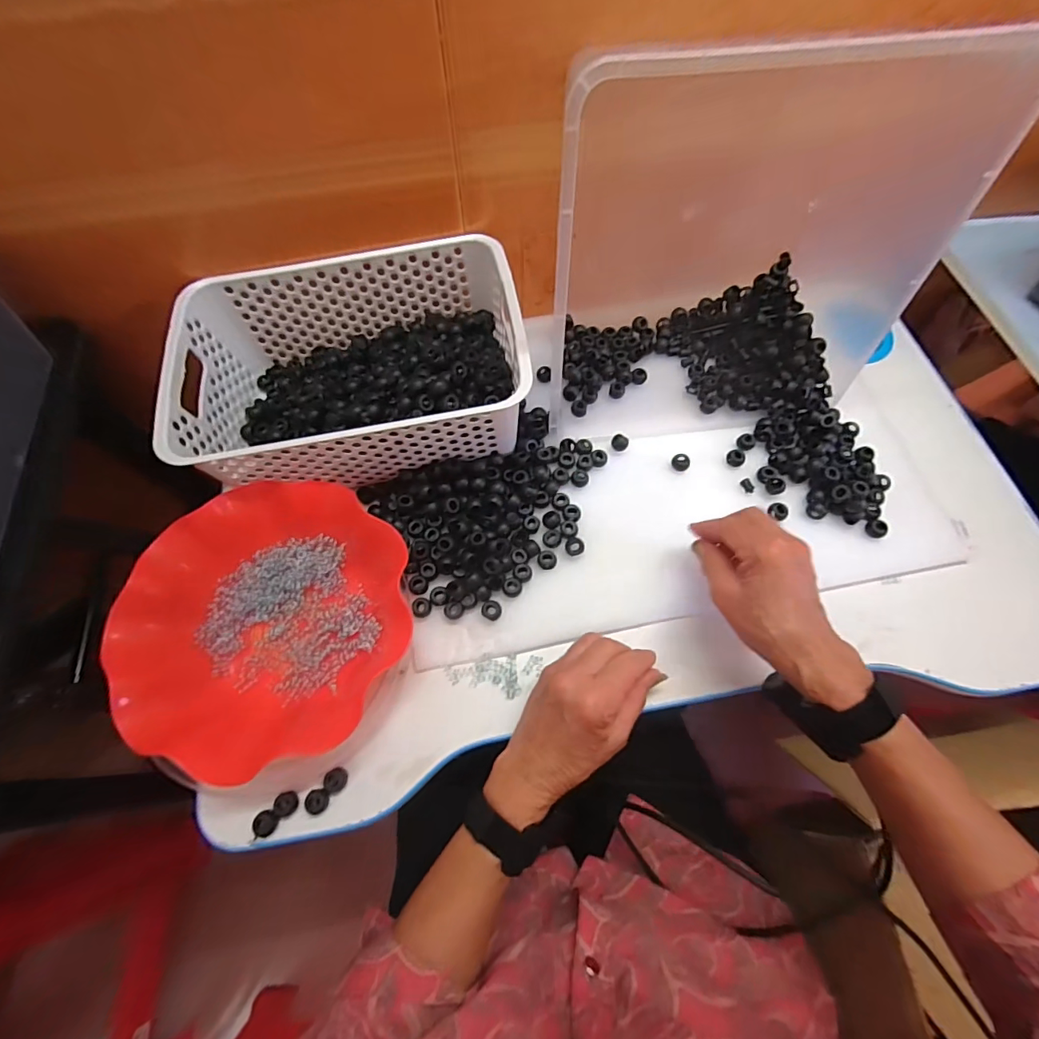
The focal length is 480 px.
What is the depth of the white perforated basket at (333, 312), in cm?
47.1
